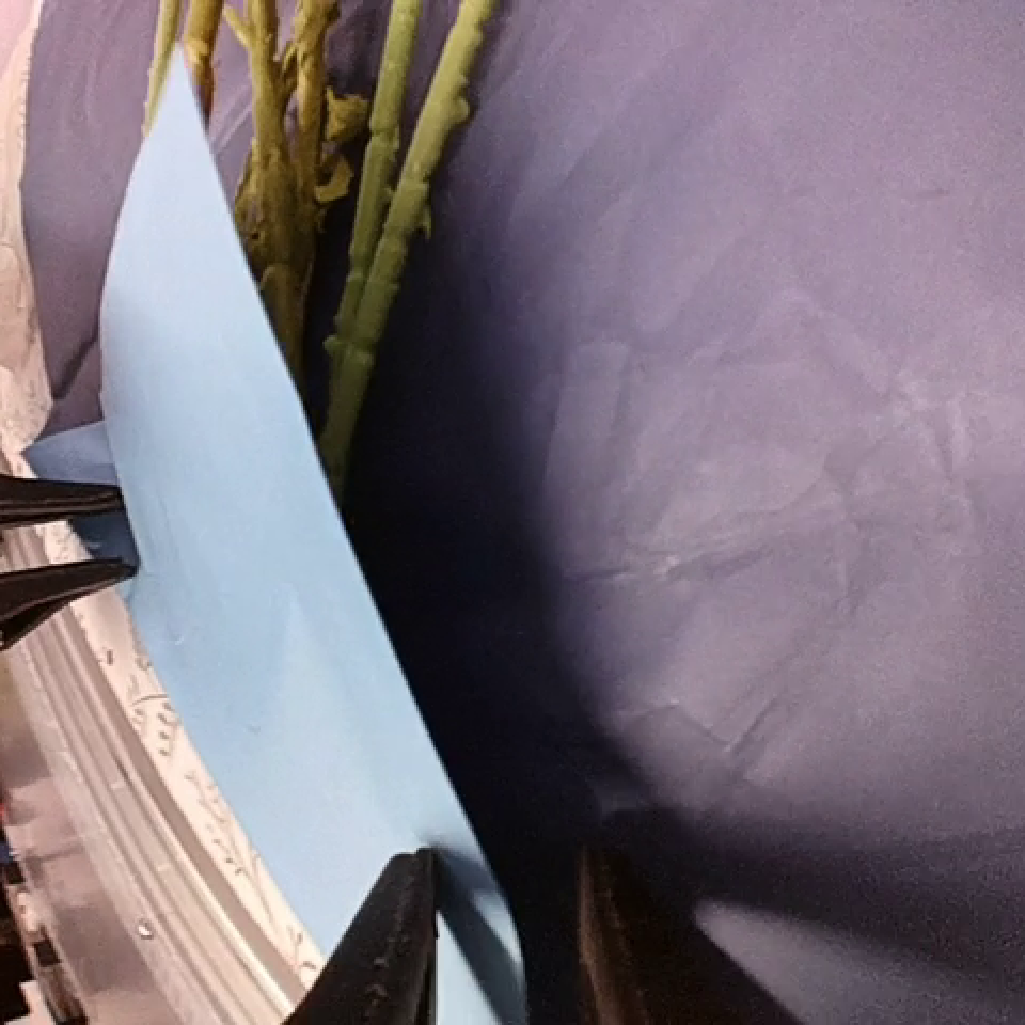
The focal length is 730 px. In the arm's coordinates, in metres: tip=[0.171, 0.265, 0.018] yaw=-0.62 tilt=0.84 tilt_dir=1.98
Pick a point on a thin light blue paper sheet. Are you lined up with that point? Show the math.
Thin light blue paper sheet: at (293, 752)
Spot straight below the gripper: (504, 881)
Error right in the picture: about -0.056 m
Error up in the picture: about 0.005 m
Picture right, in the arm's axes = (cos(yaw), sin(yaw)) = (cos(-0.62), sin(-0.62)) = (0.814, -0.581)
Picture up, in the arm's axes = (-sin(yaw), cos(yaw)) = (0.581, 0.814)
Move = error right * picture right + error up * picture up = -0.056 * (0.814, -0.581) + 0.005 * (0.581, 0.814) = (-0.043, 0.037) m
New position = tip + move = (0.171, 0.265) + (-0.043, 0.037) = (0.128, 0.302) m
Distance to move = sqrt((-0.043)^2 + 0.037^2) = 0.057 m
Lined up (within 0.02 m)? 0.057 >= 0.02, so no
